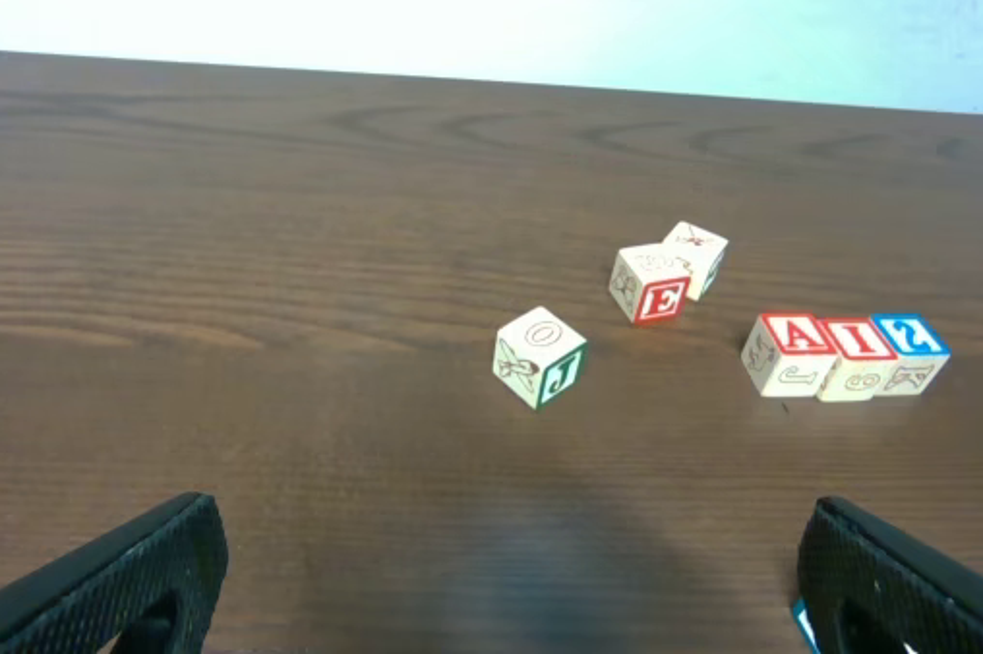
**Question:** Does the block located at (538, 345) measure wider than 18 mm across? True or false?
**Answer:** true

